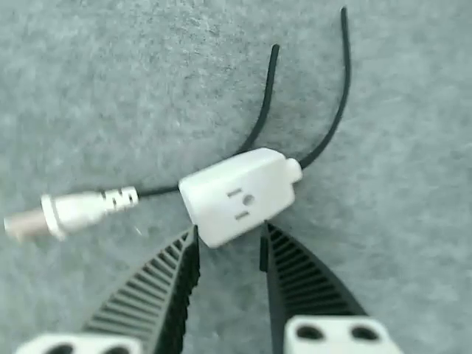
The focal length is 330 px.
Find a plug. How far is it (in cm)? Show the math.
Position in the image: (230, 197)
Edge pixels: (190, 217), (298, 163)
Apparent size = sqrt((298 - 190)^2 + (217 - 163)^2) = 121 px
Physical size: about 5.7 cm
Distance from the camera = focal length * physical size / apparent size = 330 * 5.7 / 121 = 15.5 cm
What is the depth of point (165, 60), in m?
0.186
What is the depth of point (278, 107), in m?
0.191
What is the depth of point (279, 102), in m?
0.192
